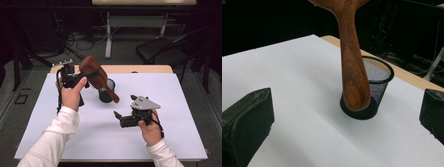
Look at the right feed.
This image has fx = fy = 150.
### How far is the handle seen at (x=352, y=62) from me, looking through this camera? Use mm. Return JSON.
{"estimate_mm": 152}

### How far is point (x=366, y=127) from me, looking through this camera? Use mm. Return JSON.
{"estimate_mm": 287}

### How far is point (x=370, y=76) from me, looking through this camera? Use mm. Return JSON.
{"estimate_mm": 320}

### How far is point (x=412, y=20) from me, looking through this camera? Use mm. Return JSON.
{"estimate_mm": 1518}

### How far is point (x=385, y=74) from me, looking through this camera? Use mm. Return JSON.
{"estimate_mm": 285}

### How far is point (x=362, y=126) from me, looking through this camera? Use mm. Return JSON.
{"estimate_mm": 289}

